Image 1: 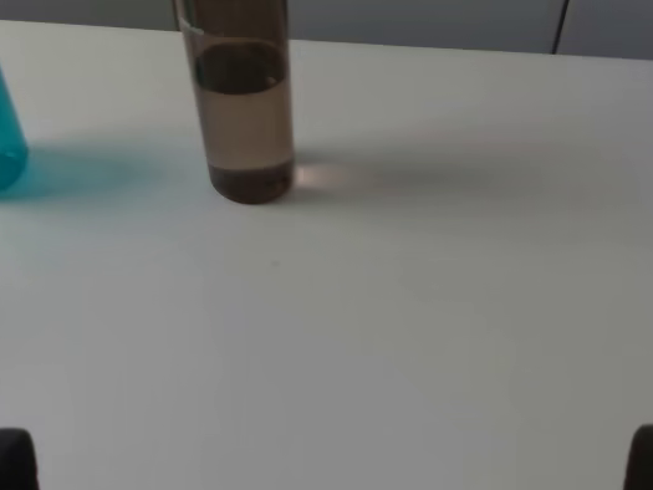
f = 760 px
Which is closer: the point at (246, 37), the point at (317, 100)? the point at (246, 37)
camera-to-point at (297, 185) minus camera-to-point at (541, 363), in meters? 0.099 metres
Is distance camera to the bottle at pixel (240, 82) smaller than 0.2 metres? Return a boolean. false
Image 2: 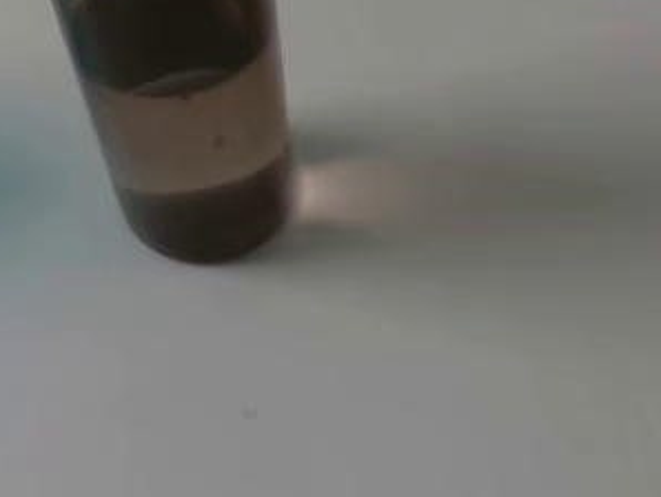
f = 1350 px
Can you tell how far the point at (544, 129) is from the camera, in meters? 0.487 metres
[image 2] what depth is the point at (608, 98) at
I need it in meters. 0.494 metres
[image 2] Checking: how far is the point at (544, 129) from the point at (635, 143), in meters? 0.032 metres
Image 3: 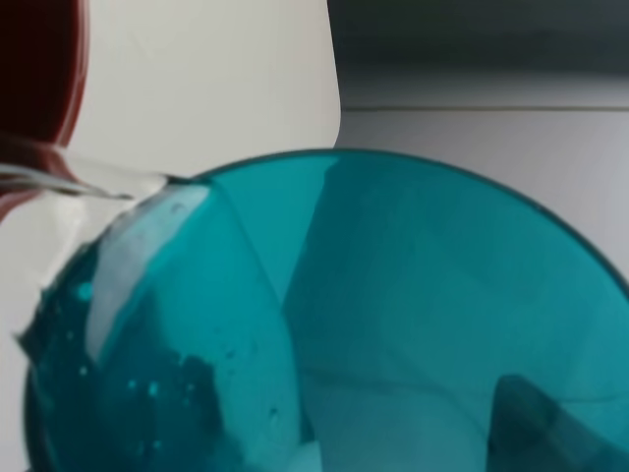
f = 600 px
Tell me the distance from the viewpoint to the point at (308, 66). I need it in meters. 0.482 metres
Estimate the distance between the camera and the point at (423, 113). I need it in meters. 0.735 metres
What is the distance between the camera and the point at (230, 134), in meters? 0.357 metres
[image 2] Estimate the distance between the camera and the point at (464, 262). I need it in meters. 0.455 metres
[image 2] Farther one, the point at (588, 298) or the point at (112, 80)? the point at (588, 298)
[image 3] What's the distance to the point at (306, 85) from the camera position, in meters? 0.481 metres
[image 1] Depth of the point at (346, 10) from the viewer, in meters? 0.800 metres
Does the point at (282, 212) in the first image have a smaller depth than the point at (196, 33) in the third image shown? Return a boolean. false
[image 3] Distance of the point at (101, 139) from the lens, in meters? 0.246 metres
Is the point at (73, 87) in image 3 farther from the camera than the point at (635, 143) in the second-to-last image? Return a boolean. false
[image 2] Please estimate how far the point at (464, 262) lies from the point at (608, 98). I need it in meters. 0.091 metres
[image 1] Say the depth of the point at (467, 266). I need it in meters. 0.490 metres
